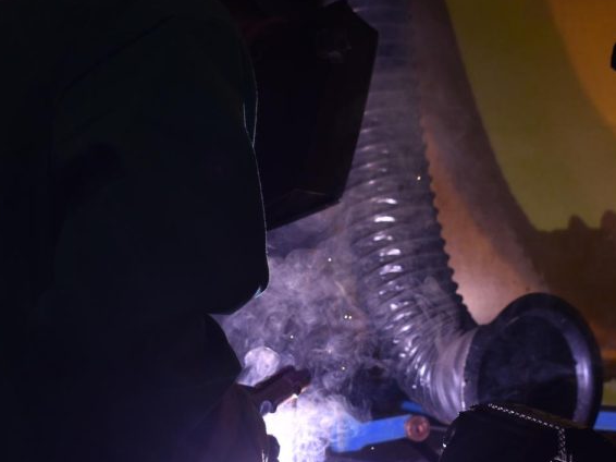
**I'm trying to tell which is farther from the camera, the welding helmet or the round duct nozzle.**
the round duct nozzle

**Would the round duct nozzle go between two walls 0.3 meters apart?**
yes

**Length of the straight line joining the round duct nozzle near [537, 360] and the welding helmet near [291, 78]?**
0.68 meters

